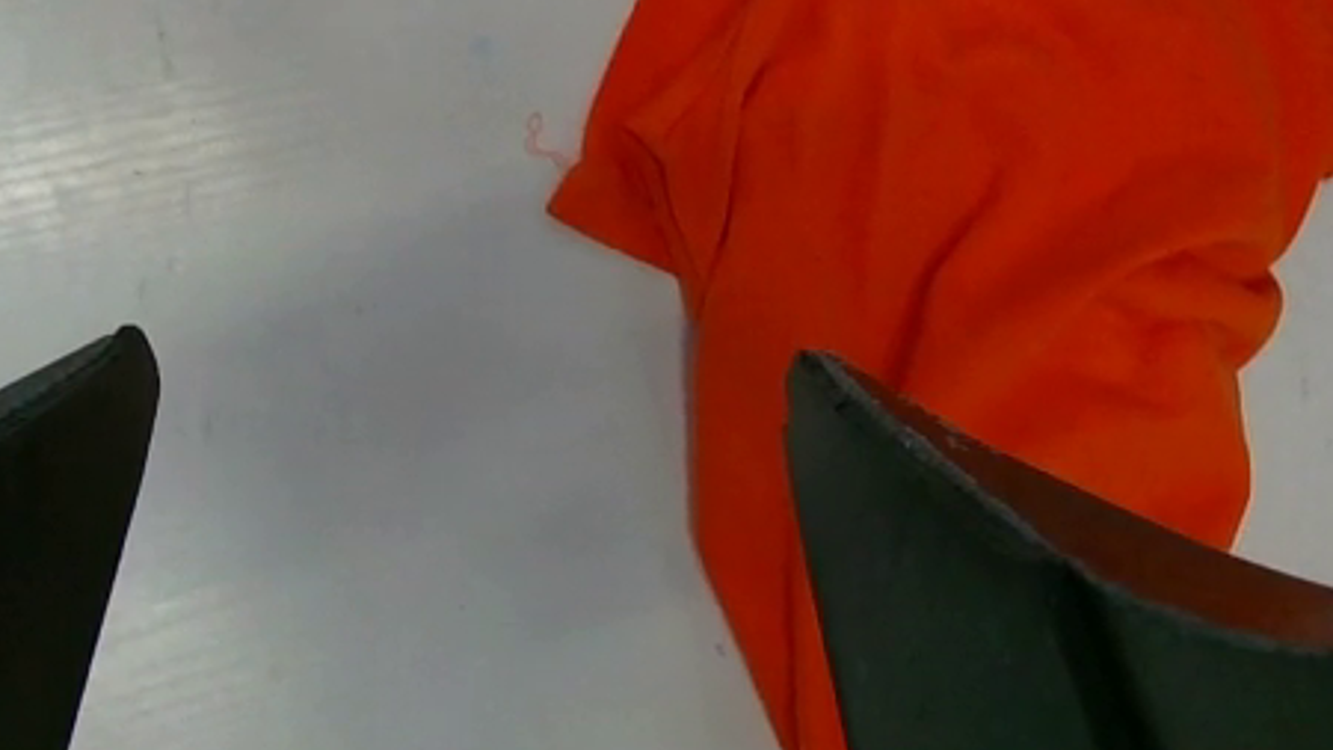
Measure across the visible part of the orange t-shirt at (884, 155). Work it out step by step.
True size ≈ 21.2 cm
Edge pixels: (631, 21), (1254, 352)
Size in pixels = √((1254 - 631)² + (352 - 21)²) = 705 px
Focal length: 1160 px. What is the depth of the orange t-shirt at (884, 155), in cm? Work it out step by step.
Distance from the camera = focal length · true size / size in pixels = 1160 · 21.2 / 705 = 34.9 cm
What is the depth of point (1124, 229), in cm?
32.7
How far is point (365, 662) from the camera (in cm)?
32.2
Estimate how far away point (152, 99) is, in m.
0.31
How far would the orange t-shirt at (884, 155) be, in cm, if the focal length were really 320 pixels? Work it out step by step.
Distance from the camera = focal length · true size / size in pixels = 320 · 21.2 / 705 = 9.6 cm
